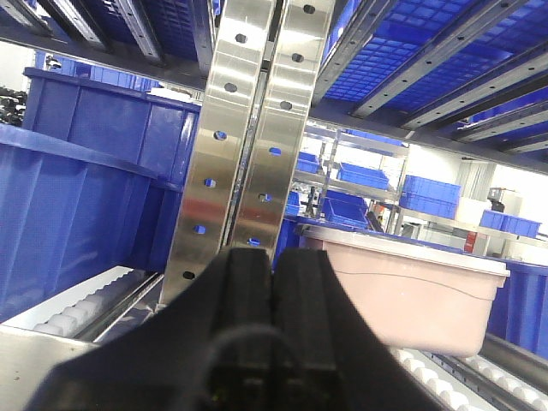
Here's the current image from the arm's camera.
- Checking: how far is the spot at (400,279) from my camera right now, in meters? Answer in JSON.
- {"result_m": 0.589}
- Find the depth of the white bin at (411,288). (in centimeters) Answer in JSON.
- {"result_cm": 59.1}
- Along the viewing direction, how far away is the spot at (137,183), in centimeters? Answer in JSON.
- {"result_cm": 65.3}
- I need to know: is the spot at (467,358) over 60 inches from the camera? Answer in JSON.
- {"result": false}
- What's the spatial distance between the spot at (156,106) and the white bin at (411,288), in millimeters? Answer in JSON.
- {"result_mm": 543}
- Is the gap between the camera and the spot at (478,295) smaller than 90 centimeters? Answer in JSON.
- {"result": true}
